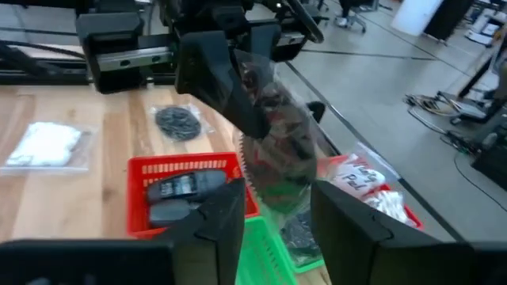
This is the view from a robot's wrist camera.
Relative to my fingers, the red basket located at x=150, y=169 is on my left.
Looking through the wrist camera, the vertical separation between the gripper's forward line and the green basket located at x=263, y=268 is 7.8 inches down.
For the fingertips to be even with the green basket located at x=263, y=268, the arm must advance 5.7 inches.
